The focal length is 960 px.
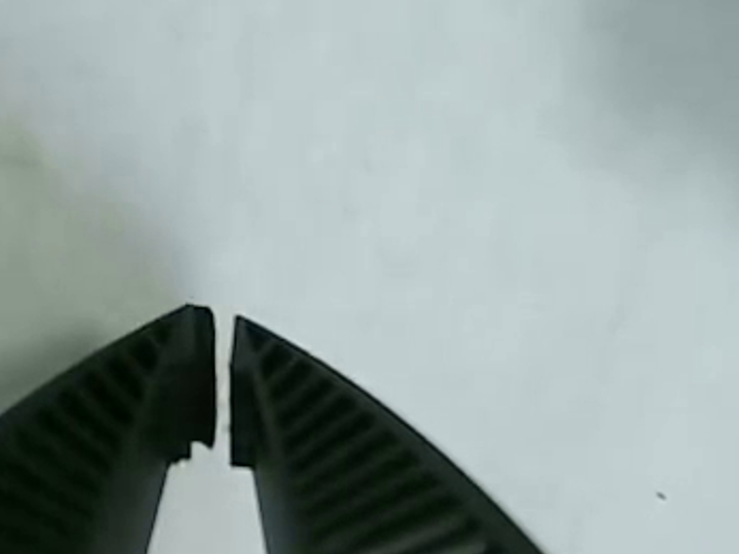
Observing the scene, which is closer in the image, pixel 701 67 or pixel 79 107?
pixel 79 107

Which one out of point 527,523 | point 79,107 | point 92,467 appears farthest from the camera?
point 527,523

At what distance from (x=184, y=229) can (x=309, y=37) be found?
0.034m

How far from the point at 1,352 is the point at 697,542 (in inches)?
4.55

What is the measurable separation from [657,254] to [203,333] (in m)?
0.079

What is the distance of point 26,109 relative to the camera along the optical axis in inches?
4.95

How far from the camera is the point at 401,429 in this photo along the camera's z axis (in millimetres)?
109

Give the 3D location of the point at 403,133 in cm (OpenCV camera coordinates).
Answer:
(0.5, -2.2, 14.7)

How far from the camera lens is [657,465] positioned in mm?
165

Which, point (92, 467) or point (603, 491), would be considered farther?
point (603, 491)

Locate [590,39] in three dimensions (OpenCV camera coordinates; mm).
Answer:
(36, -39, 159)

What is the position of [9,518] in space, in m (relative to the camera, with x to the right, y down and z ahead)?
(-0.034, 0.023, 0.091)

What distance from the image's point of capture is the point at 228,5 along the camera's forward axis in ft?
0.446

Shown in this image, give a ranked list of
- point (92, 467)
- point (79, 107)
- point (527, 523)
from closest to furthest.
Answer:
point (92, 467) < point (79, 107) < point (527, 523)

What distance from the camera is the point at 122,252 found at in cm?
13.1

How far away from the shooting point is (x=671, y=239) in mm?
165

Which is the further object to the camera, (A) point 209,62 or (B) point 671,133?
(B) point 671,133

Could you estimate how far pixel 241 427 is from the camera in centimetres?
11.9

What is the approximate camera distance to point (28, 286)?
0.127 meters

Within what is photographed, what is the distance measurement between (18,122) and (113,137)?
0.013 m

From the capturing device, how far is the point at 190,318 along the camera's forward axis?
0.127 metres

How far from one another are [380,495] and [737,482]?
0.095 metres

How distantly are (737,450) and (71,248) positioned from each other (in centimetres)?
11.5
